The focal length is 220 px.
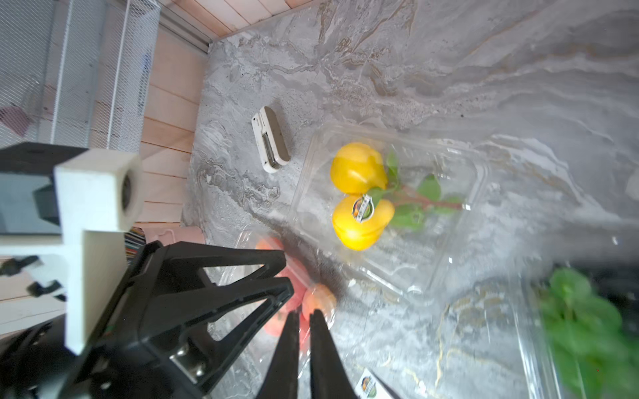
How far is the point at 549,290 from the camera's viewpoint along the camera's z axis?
17.4cm

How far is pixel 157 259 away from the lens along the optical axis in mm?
130

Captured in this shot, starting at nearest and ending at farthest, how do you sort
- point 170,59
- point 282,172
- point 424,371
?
point 424,371, point 282,172, point 170,59

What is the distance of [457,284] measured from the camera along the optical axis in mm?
227

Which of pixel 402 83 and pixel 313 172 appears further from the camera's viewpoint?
pixel 313 172

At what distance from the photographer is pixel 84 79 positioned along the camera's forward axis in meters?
0.37

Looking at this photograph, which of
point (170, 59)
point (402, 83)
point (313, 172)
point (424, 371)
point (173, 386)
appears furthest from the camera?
point (170, 59)

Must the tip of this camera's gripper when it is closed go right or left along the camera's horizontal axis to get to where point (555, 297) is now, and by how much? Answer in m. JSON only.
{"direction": "right", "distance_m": 0.185}

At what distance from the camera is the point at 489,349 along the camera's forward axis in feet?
0.69

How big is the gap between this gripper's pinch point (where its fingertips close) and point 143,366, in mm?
79

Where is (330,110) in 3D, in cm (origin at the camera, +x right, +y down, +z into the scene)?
(3.6, -12.0, 33.4)

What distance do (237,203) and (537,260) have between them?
43.2cm

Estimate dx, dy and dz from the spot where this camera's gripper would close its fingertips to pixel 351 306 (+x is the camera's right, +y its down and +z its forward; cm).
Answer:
(5.8, 8.5, 20.0)

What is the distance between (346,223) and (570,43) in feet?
0.79

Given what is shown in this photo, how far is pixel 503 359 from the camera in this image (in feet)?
0.67

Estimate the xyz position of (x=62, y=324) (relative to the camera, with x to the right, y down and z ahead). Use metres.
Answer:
(-0.124, 0.061, 0.113)

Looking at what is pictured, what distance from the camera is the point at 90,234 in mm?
97

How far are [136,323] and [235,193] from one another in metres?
0.37

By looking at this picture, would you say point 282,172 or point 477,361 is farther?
point 282,172

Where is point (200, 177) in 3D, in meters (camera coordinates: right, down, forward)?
(-0.260, -0.045, 0.548)

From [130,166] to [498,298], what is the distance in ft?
0.97

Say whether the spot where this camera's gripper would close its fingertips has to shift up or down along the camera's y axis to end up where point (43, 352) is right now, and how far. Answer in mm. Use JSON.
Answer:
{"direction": "down", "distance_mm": 19}

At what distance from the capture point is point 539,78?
0.661ft

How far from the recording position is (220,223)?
48.5cm

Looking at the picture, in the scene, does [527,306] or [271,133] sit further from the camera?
[271,133]

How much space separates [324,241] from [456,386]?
19.9 centimetres

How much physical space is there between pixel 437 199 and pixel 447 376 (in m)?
0.17
